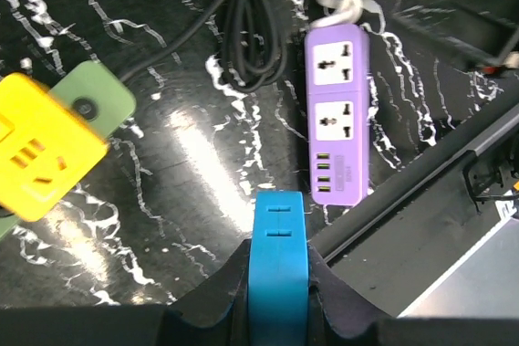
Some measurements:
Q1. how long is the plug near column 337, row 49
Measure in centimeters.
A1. 15.9

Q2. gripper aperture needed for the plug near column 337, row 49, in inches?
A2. 2.0

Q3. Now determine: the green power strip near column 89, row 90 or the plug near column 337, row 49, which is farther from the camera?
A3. plug

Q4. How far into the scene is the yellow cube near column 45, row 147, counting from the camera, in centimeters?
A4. 19.2

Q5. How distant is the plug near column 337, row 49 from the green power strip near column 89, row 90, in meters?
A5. 0.200

